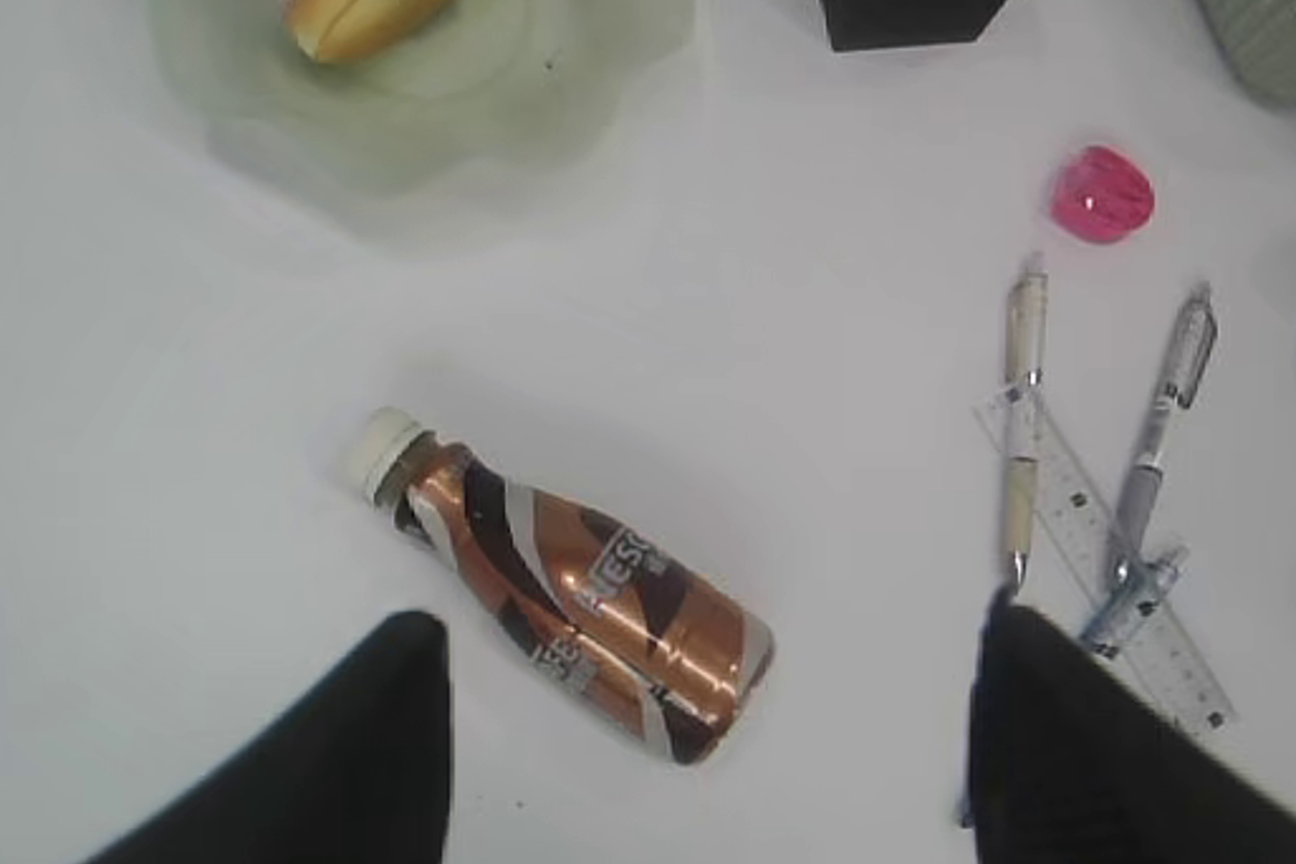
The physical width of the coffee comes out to 5.1 cm.
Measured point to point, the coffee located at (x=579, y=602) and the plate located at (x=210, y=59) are 24.5 cm apart.
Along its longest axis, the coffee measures 16.1 cm.
